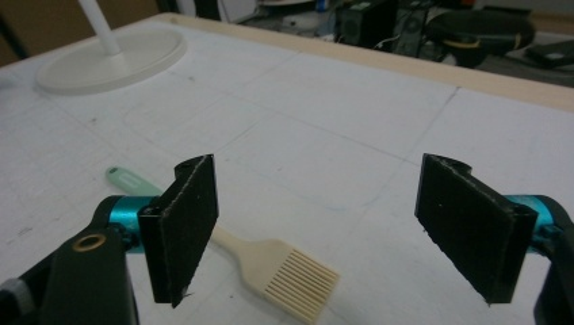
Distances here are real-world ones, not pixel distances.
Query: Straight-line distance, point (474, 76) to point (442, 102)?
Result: The distance is about 0.069 m.
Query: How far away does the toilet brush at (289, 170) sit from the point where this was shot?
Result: I can't tell, because I don't see any toilet brush.
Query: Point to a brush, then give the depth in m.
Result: (284, 270), 0.162 m
